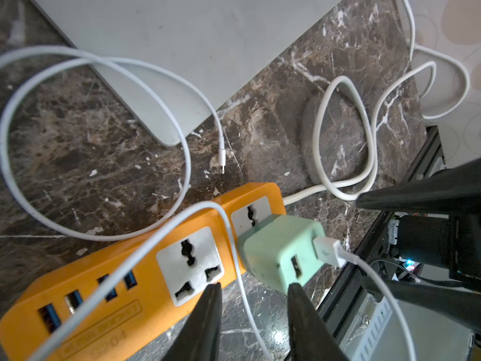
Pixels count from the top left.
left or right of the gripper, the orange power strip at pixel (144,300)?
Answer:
left
